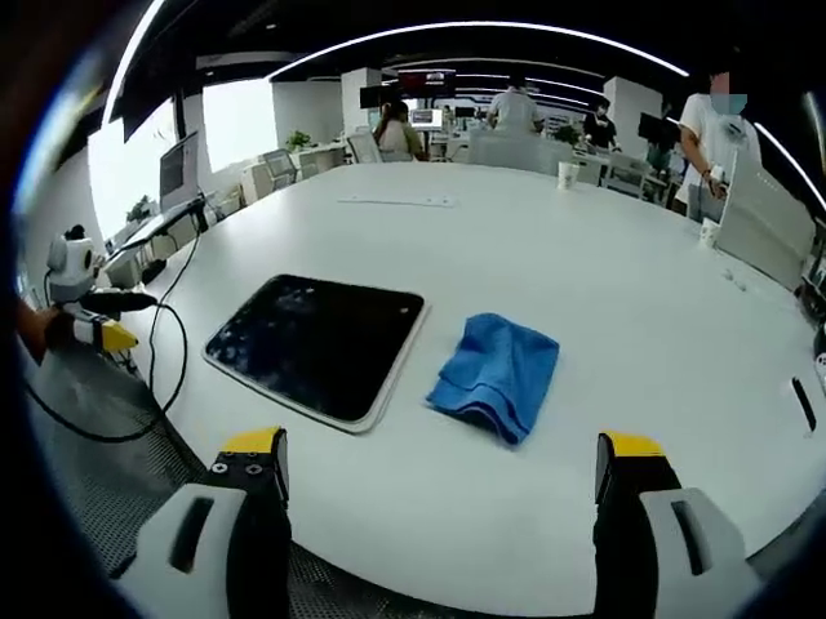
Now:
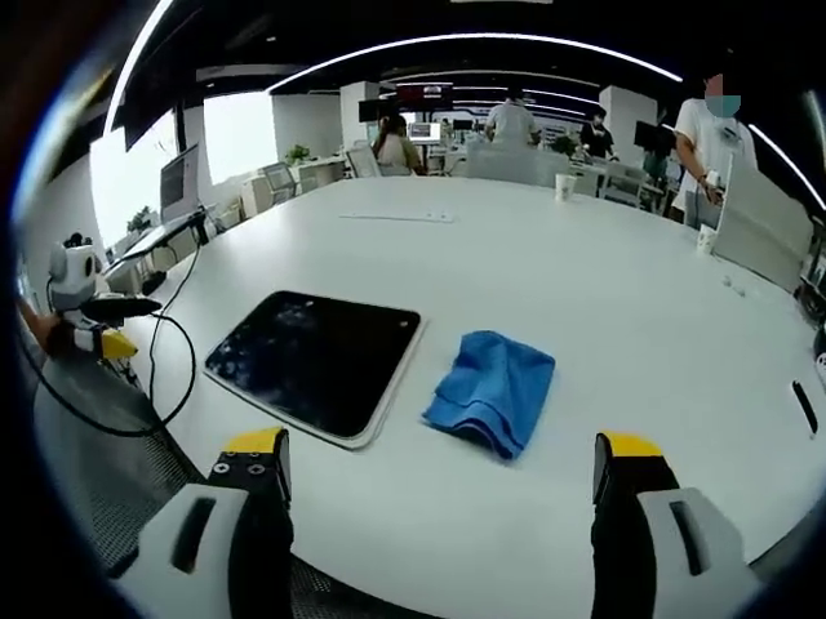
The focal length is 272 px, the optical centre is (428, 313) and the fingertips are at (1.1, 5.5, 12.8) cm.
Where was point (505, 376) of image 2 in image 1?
[510, 359]
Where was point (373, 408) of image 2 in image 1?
[376, 391]
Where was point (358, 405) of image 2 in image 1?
[360, 388]
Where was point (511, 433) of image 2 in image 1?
[516, 417]
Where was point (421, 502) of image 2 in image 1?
[424, 487]
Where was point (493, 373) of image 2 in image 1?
[498, 356]
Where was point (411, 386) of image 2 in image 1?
[414, 369]
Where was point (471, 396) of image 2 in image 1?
[476, 379]
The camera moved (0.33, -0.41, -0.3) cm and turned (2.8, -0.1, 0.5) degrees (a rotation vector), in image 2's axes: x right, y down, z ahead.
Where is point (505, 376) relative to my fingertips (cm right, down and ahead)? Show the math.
Same point in image 1: (510, 359)
Lens distortion: small
Without the rotation = (510, 359) rotated by (-2.8, 0.1, -0.5) degrees = (512, 372)
Disparity in x = 512 - 505 = 7 px, too small to triangulate
Depth by eye ~ 19.9 cm
Right of the camera ~ 5.9 cm
Down from the camera ~ 4.8 cm
From the fingertips = (right, down, depth) - fingertips = (5.9, 4.8, 19.9) - (1.1, 5.5, 12.8) = (4.8, -0.7, 7.1) cm
Between the fingers? no
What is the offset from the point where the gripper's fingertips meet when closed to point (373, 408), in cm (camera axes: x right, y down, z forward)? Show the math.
Same point in image 1: (376, 391)
Lens distortion: small
Without the rotation = (376, 391) rotated by (-2.8, 0.1, -0.5) degrees = (376, 406)
Disparity in x = 376 - 373 = 3 px, too small to triangulate
Depth by eye ~ 19.8 cm
Right of the camera ~ -4.2 cm
Down from the camera ~ 7.4 cm
From the fingertips = (right, down, depth) - fingertips = (-4.2, 7.4, 19.8) - (1.1, 5.5, 12.8) = (-5.3, 1.9, 7.0) cm
Between the fingers? no
